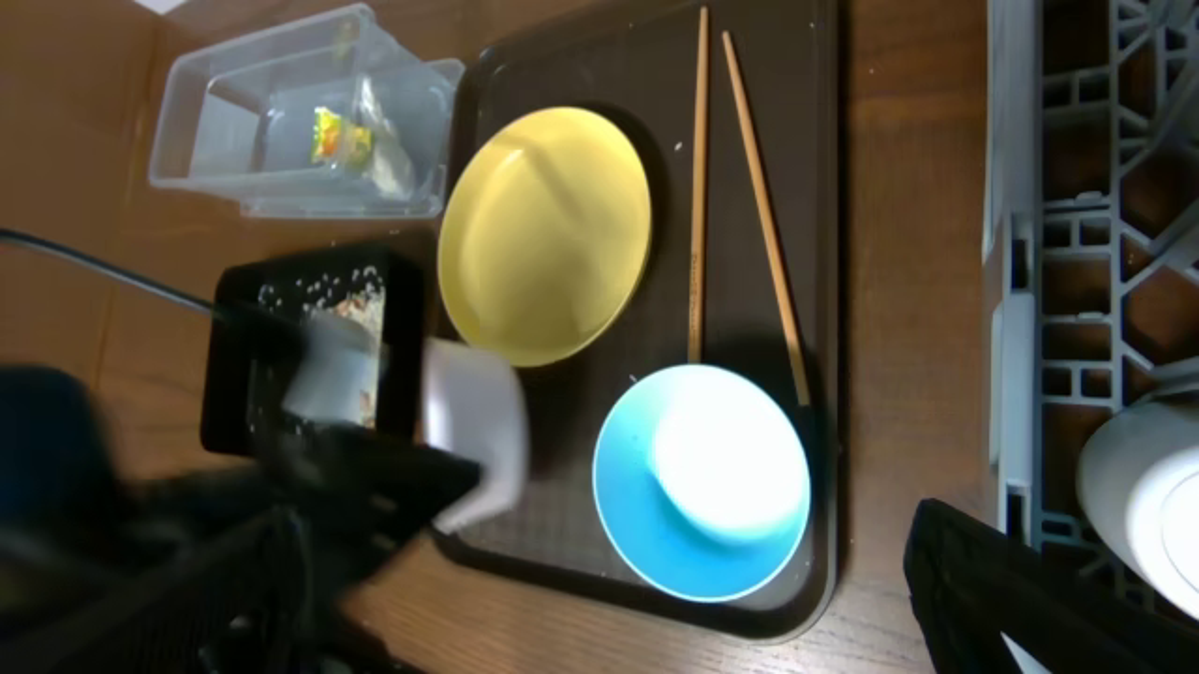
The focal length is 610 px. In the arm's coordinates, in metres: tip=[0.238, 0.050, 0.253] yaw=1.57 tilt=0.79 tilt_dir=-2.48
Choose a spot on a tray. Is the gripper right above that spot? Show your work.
Tray: pixel (606, 62)
Where the gripper would land: (864, 474)
Gap right in the image ≈ -0.151 m
Gap up in the image ≈ 0.283 m
Image right, in the arm's axes = (cos(yaw), sin(yaw)) = (cos(1.57), sin(1.57)) = (0.001, 1.000)
Image up, in the arm's axes = (-sin(yaw), cos(yaw)) = (-1.000, 0.001)
Move = gap right · image right + gap up · image up = -0.151 · (0.001, 1.000) + 0.283 · (-1.000, 0.001) = (-0.283, -0.151) m
Goal = tip + move = (0.238, 0.050) + (-0.283, -0.151) = (-0.045, -0.101) m
Distance to move = √((-0.283)² + (-0.151)²) = 0.321 m
Lined up (within 0.02 m)? 0.321 ≥ 0.02, so no
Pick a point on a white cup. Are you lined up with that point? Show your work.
White cup: pixel (473, 399)
Where the gripper would land: (864, 474)
Gap right in the image ≈ -0.189 m
Gap up in the image ≈ 0.039 m
Image right, in the arm's axes = (cos(yaw), sin(yaw)) = (cos(1.57), sin(1.57)) = (0.001, 1.000)
Image up, in the arm's axes = (-sin(yaw), cos(yaw)) = (-1.000, 0.001)
Move = gap right · image right + gap up · image up = -0.189 · (0.001, 1.000) + 0.039 · (-1.000, 0.001) = (-0.039, -0.189) m
Goal = tip + move = (0.238, 0.050) + (-0.039, -0.189) = (0.199, -0.139) m
Distance to move = √((-0.039)² + (-0.189)²) = 0.193 m
Lined up (within 0.02 m)? 0.193 ≥ 0.02, so no
